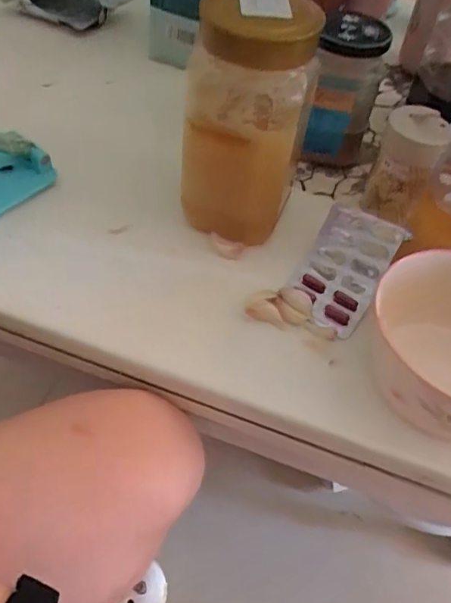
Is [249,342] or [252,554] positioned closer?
[249,342]

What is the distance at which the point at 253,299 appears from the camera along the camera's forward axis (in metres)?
0.37

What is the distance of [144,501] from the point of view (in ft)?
1.01

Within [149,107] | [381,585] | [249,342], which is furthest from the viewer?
[381,585]

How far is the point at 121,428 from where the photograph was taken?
31.3 centimetres

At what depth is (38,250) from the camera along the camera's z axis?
1.284 ft

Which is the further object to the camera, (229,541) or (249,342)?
(229,541)

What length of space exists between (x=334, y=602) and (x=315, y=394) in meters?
0.54

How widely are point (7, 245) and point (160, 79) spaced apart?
256mm

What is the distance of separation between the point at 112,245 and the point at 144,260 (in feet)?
0.09

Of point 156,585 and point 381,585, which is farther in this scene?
point 381,585

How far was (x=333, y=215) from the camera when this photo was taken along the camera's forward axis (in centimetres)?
39.6

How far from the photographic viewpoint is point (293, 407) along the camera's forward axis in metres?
0.33

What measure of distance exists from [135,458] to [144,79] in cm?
39.2

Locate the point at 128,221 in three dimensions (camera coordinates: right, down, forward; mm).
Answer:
(-76, -62, 415)

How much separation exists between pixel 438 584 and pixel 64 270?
0.66 meters

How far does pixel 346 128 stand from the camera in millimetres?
465

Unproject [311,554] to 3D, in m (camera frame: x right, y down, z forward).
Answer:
(0.120, 0.352, 0.754)

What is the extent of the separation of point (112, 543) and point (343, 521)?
1.788 ft

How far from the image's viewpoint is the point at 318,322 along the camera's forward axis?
370 millimetres

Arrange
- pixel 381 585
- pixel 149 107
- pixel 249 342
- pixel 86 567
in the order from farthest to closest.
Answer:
pixel 381 585, pixel 149 107, pixel 249 342, pixel 86 567

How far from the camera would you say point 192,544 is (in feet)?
2.47

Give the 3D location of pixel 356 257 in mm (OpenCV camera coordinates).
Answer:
(96, -32, 393)
